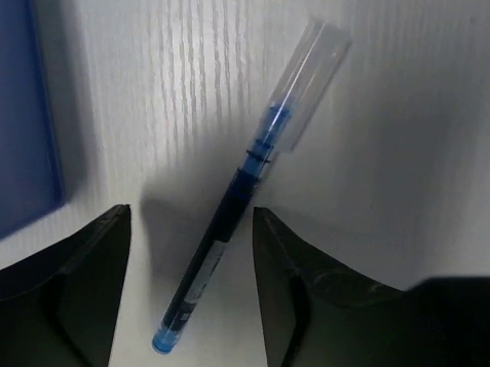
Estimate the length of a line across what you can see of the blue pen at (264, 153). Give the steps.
True span ≈ 14.6 cm
Edge pixels: (159, 351), (333, 27)
Apparent span = √((333 − 159)² + (351 − 27)²) = 368 px
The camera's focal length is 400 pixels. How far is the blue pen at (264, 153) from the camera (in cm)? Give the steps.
Depth = focal length × true span / apparent span = 400 × 14.6 / 368 = 15.9 cm
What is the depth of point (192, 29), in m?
0.15
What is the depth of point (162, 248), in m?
0.17
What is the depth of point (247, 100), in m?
0.15
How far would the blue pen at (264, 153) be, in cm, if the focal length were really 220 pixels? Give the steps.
Depth = focal length × true span / apparent span = 220 × 14.6 / 368 = 8.7 cm
